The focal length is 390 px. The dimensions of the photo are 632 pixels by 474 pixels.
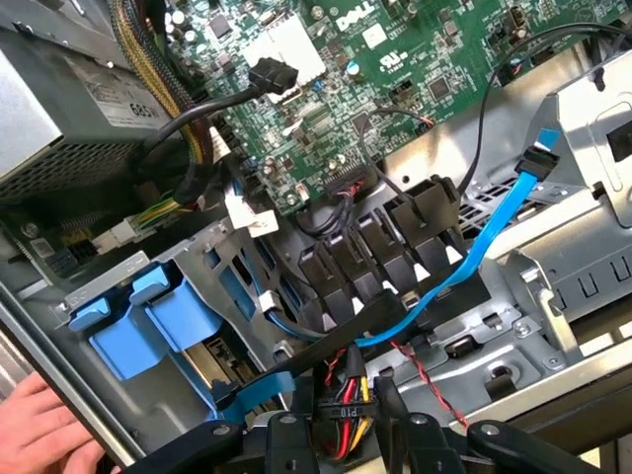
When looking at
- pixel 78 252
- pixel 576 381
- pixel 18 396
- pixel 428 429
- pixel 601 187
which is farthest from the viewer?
pixel 18 396

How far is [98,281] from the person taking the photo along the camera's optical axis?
6.62 inches

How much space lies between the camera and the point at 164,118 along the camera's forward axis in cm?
25.3

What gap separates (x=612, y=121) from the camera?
0.198 m

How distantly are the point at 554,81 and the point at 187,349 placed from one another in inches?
12.18

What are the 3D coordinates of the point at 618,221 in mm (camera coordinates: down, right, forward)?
(-11, 167, 212)

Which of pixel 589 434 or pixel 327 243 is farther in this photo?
pixel 327 243

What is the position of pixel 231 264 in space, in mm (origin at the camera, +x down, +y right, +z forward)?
(13, -48, 222)

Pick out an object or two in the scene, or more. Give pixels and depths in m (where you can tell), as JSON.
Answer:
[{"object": "black cable clips", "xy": [380, 261]}, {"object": "blue data cable", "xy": [494, 222]}, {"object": "black power plug", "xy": [341, 409], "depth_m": 0.129}]

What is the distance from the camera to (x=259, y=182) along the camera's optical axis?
283 millimetres

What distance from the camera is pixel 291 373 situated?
129 mm

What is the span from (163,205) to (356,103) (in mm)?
151

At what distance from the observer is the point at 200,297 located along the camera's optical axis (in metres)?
0.172

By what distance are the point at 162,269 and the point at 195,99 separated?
15.5 centimetres

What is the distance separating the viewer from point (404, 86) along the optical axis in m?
0.268

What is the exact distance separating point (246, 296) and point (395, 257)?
89mm

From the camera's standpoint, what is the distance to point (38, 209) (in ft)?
0.625

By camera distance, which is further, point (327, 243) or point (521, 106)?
point (521, 106)
